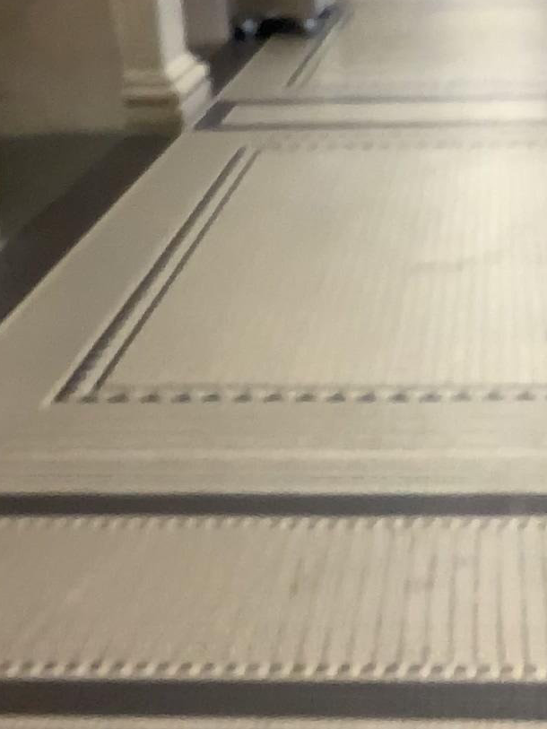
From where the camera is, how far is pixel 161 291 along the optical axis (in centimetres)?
449

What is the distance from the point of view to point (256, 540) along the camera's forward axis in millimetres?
3019

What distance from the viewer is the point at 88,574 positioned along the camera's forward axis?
2926 mm

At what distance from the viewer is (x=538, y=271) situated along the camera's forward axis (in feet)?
14.8

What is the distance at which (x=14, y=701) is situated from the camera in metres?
2.52

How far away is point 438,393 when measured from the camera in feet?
12.1

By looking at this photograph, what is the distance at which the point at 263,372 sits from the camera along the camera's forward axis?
3.87m

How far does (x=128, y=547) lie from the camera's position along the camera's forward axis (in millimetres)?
3023

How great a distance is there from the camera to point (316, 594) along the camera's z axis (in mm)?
2796
